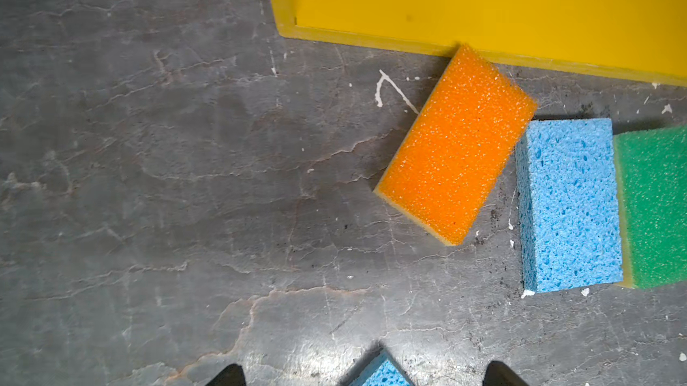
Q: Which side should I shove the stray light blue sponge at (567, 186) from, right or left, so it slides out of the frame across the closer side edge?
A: left
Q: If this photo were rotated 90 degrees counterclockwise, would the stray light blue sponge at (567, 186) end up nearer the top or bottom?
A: top
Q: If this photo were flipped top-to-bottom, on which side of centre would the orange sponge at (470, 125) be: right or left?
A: right
